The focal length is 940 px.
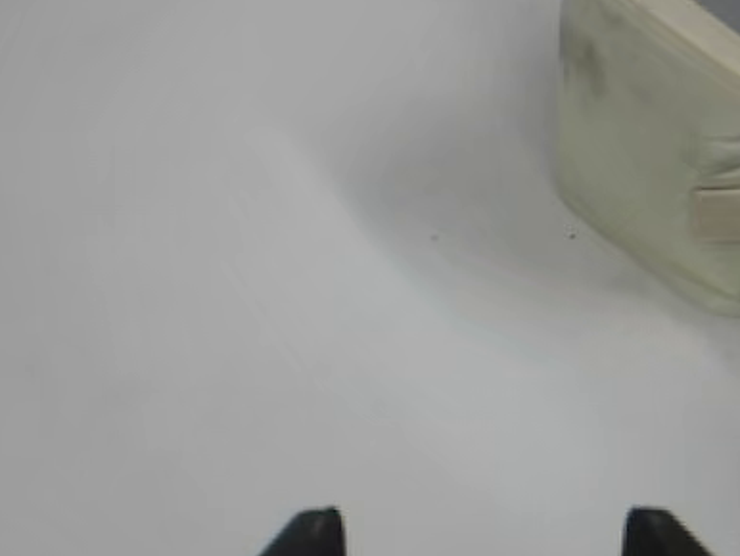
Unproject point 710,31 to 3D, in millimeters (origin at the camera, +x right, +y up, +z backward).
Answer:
(117, 85, -320)

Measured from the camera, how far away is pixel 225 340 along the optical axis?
441 millimetres

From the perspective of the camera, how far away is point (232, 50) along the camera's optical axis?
569 mm

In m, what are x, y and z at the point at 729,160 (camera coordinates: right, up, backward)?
(0.134, 0.044, -0.344)

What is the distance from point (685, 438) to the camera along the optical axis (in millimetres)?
379

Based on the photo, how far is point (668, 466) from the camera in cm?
37.3

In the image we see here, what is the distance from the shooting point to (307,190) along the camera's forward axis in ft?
1.62

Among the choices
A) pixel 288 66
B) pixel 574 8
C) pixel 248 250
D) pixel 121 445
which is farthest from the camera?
pixel 288 66

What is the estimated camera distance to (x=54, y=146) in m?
0.54

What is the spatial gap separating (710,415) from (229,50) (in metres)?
0.35

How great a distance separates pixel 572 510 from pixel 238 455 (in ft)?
0.46

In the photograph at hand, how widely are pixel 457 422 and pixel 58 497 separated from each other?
16.8 centimetres

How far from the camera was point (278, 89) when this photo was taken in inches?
21.42

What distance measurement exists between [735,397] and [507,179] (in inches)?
6.36

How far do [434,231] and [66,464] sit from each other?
197 mm

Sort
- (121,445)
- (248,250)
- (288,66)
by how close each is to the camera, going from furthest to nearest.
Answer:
(288,66), (248,250), (121,445)

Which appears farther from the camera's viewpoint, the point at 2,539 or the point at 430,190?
the point at 430,190

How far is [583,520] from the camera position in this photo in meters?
0.36

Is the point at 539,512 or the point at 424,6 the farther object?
the point at 424,6

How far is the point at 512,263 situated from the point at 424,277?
0.04 meters

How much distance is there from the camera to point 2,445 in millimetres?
423

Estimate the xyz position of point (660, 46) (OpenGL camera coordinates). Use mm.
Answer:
(103, 82, -331)

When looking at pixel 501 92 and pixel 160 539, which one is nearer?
pixel 160 539
